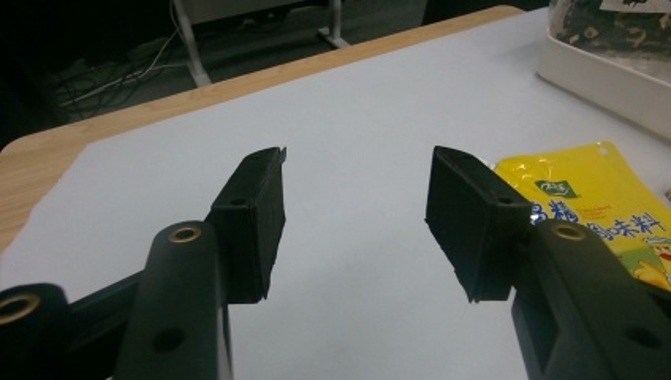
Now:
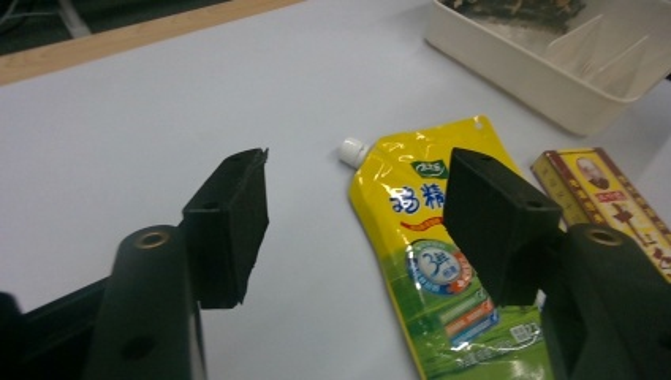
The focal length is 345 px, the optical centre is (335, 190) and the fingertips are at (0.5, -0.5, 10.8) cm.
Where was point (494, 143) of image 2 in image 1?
[622, 168]
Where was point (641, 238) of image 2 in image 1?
out of view
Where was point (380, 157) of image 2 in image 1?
[505, 175]
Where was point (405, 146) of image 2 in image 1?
[528, 167]
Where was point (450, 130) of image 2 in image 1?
[571, 154]
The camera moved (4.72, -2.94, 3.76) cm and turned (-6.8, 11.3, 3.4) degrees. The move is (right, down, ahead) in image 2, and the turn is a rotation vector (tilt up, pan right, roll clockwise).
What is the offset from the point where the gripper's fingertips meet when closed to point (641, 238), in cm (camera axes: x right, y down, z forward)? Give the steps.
In image 1: out of view, so can't triangulate
Depth ≈ 24.4 cm
Right of the camera ≈ 21.9 cm
Down from the camera ≈ 3.4 cm
Offset = (right, down, depth) − fingertips = (21.9, 3.4, 24.4) − (0.5, -0.5, 10.8) = (21.4, 3.9, 13.6) cm
If I closed now, would that point be between the fingertips? no
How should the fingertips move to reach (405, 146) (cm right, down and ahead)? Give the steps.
In image 1: (528, 167)
Lens distortion: small
Corrected for the turn = (528, 167) rotated by (6.8, -11.3, -3.4) degrees = (446, 120)
Disparity in x = 446 − 405 = 41 px
Pixels from centre = 446 − 335 = 111 px
Depth = (focal length × move right − pixels from centre × move ahead) ÷ disparity = (345 × 4.72 − 111 × 3.76) ÷ 41 = (1628.4 − 417.36) ÷ 41 = 1211.04 ÷ 41 = 29.5 cm
Right of the camera = (x − centre x) × depth ÷ focal length = (405 − 335) × 29.5 ÷ 345 = 6.0 cm
Down from the camera = (y − centre y) × depth ÷ focal length = (146 − 190) × 29.5 ÷ 345 = -3.8 cm
Offset = (right, down, depth) − fingertips = (6.0, -3.8, 29.5) − (0.5, -0.5, 10.8) = (5.5, -3.3, 18.7) cm
If I closed now, would that point be between the fingertips? no
